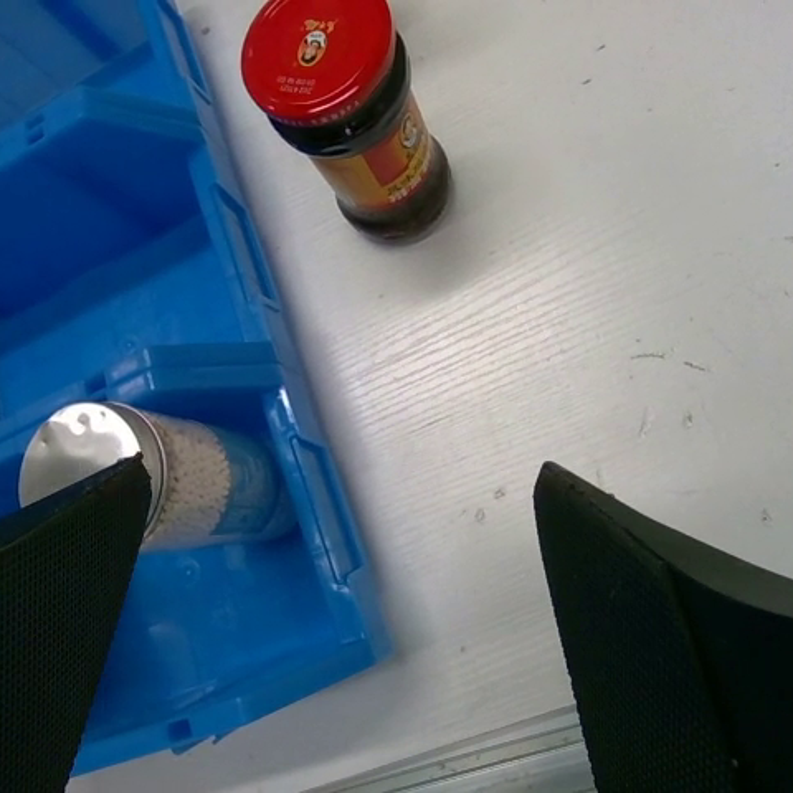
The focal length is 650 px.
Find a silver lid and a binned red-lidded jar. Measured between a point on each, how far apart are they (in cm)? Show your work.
Silver lid: pixel (88, 436), depth ≈ 23.5 cm
Binned red-lidded jar: pixel (326, 61), depth ≈ 25.5 cm
Offset across the image ≈ 17.1 cm
Depth offset = 25.5 − 23.5 = 2.0 cm
Total distance = √(offset across the image² + depth offset²) = √(17.1² + 2.0²) = 17.2 cm
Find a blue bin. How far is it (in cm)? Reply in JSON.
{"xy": [80, 260], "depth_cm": 42.5}
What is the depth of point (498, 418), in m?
0.345
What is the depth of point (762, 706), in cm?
6.5
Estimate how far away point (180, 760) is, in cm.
36.8
